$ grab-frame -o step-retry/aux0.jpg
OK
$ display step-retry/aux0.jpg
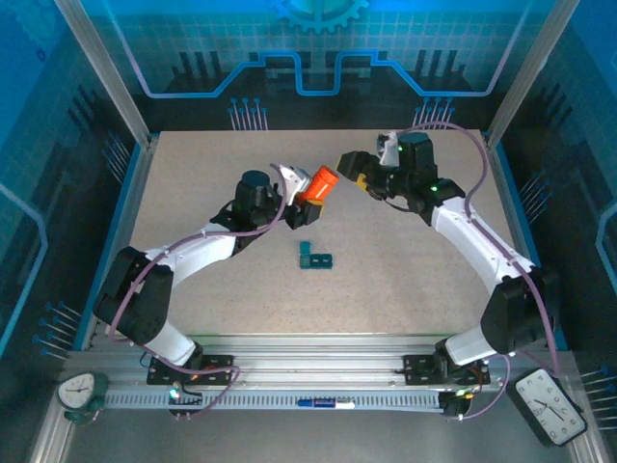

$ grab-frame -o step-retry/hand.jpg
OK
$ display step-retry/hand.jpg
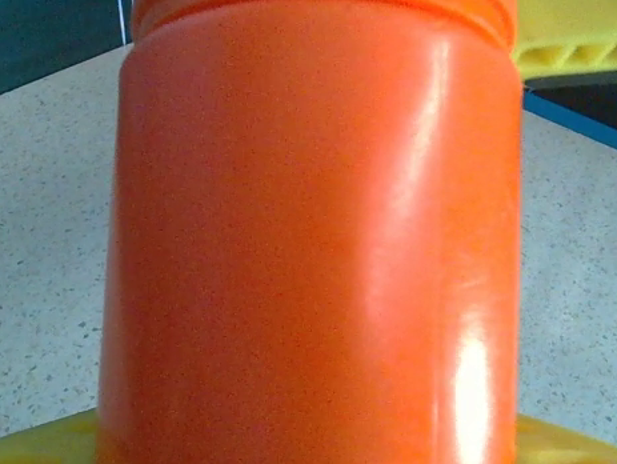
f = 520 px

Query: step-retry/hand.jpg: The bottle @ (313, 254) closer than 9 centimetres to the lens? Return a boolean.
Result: true
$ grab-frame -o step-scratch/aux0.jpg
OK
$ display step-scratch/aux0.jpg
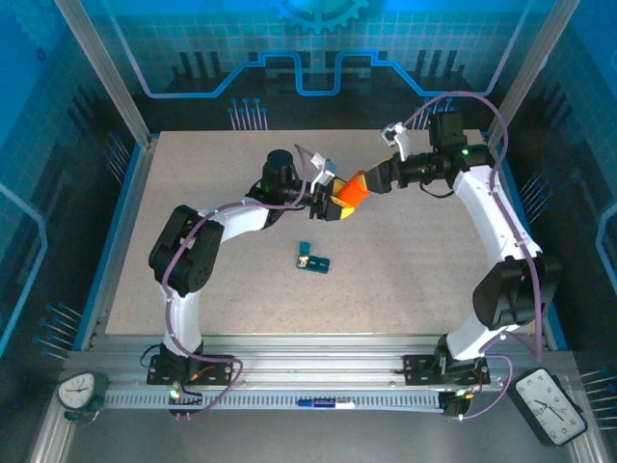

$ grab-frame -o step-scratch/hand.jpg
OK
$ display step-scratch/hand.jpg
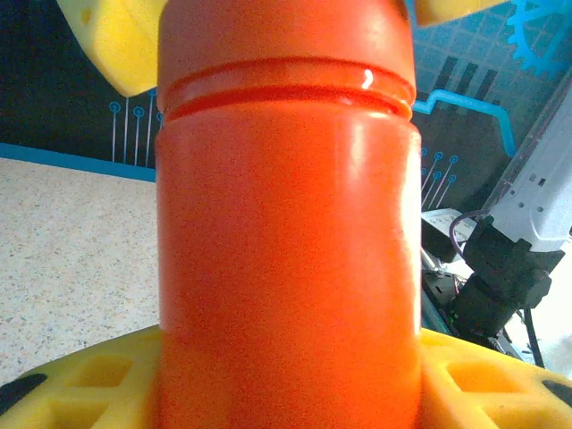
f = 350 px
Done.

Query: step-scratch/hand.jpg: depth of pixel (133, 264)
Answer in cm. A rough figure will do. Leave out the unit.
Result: 40
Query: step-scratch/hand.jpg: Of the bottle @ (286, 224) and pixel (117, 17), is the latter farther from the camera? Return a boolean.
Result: true
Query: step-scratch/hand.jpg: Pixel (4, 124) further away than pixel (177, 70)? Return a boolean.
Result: true
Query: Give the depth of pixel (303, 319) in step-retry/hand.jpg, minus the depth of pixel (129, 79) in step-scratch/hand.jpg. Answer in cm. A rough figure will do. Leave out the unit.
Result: -4
